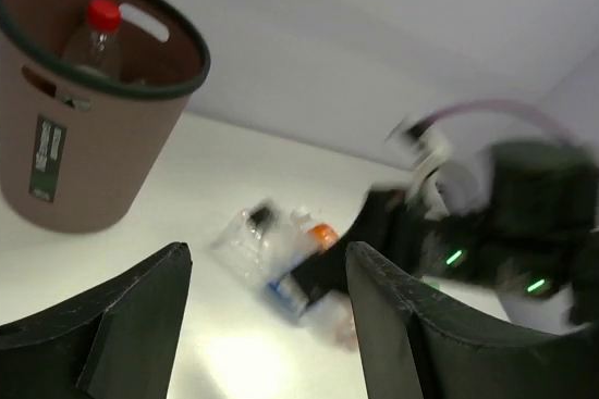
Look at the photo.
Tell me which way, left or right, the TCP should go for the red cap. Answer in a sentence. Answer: To center on the red cap, the arm must translate left.
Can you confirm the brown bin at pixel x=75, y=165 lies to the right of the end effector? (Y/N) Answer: N
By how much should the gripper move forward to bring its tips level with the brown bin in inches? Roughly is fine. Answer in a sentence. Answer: Measured along the approach axis, the fingertips are short of the brown bin by 8 inches.
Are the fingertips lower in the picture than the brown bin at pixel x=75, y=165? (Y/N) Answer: Y.
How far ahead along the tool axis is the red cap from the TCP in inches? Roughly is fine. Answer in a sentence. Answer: Along the gripper's pointing direction, the red cap lies ahead of the fingertips by 13 inches.
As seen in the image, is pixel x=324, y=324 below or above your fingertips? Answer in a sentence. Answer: Pixel x=324, y=324 appears below the fingertips in the image.
